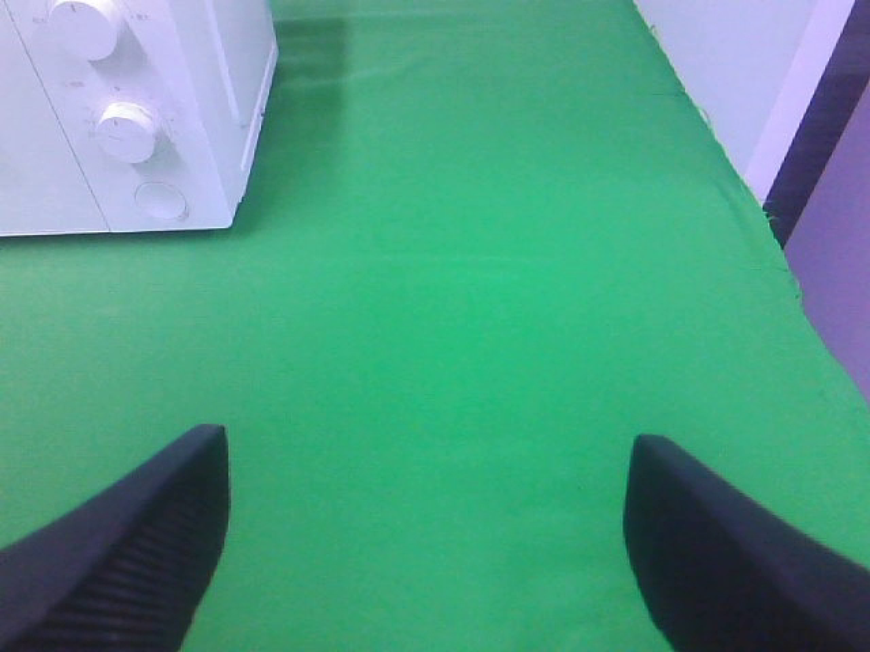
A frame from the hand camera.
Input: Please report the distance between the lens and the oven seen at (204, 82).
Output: 46.7 centimeters
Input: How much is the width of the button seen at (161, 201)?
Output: 3.5 centimeters
